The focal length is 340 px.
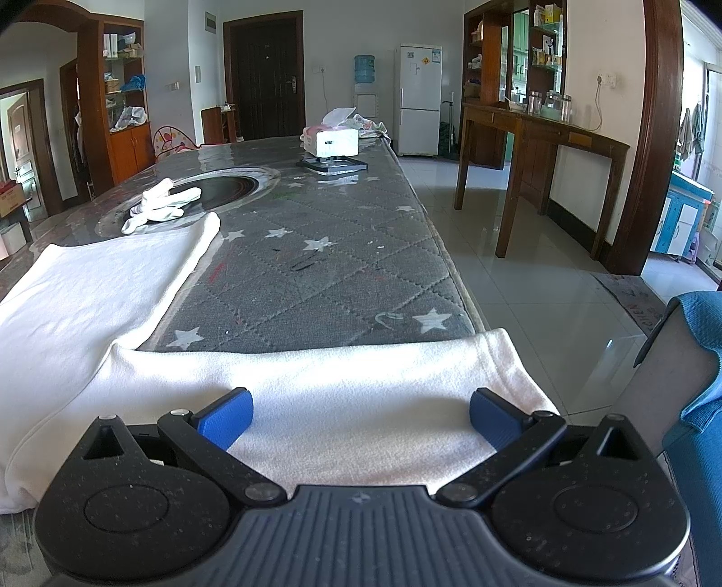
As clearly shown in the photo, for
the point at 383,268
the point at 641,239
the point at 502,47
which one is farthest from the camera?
the point at 502,47

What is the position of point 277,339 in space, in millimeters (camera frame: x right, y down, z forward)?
(-49, 14, 189)

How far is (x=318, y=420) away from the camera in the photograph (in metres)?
0.14

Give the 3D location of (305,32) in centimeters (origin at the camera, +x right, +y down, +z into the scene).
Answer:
(-67.7, -340.3, 291.1)

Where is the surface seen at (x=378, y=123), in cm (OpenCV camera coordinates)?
(5.0, -57.4, 88.7)

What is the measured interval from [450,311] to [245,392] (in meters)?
0.14

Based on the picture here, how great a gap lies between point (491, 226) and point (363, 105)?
2.57m

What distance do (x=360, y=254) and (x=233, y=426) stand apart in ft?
0.61

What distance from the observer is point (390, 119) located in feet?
11.59

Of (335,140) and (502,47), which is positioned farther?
(502,47)

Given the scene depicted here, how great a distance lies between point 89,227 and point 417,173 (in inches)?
121.26

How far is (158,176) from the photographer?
2.002 ft

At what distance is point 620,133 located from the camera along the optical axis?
50.00 inches

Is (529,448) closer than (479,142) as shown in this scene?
Yes

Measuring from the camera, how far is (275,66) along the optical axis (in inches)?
124.29

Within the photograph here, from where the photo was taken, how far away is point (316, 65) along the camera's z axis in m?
3.18

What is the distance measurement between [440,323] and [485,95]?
13.100 feet

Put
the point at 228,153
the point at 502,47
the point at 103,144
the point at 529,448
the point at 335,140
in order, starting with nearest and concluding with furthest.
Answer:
the point at 529,448 → the point at 335,140 → the point at 228,153 → the point at 103,144 → the point at 502,47

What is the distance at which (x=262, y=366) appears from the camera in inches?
6.36

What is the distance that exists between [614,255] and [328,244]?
1.99 meters

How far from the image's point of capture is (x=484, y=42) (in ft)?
8.58

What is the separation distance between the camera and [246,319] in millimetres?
203

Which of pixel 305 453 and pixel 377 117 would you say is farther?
pixel 377 117
